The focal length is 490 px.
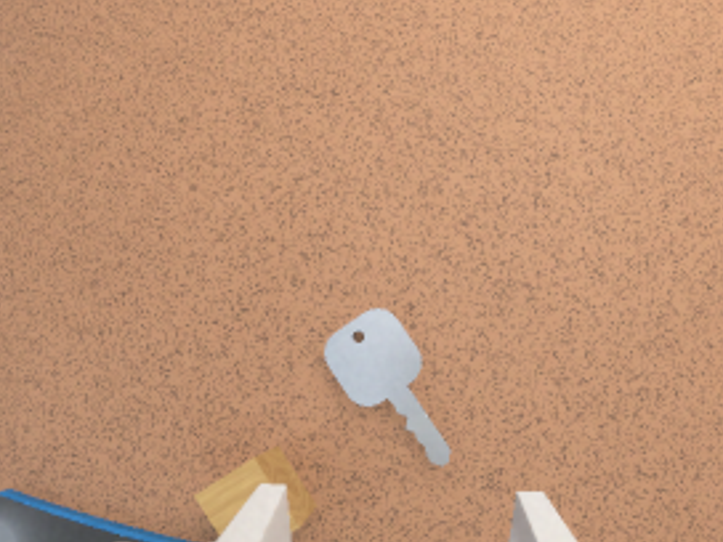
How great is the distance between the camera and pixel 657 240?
0.510ft

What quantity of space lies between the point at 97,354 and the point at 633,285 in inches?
8.08

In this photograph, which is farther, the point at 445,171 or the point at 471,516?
the point at 445,171

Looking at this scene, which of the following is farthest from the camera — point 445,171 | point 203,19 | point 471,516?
point 203,19

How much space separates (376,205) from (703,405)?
0.14 metres

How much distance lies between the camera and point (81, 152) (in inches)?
7.69

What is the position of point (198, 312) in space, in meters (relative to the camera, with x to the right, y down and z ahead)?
(-0.060, 0.014, 0.171)

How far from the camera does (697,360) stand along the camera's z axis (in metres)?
0.14

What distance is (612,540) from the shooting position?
0.444ft

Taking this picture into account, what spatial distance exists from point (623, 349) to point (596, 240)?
0.04 metres

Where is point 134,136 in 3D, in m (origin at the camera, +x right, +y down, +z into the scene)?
(-0.098, -0.061, 0.192)

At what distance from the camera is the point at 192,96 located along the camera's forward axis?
19.2 cm

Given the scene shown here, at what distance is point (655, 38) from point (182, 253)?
0.22 metres

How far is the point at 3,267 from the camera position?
191mm

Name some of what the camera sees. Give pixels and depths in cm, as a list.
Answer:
- key (384, 373): 15.4 cm
- block (245, 482): 13.2 cm

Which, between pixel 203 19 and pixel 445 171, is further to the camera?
pixel 203 19

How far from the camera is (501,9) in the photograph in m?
0.18

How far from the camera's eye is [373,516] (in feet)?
0.49
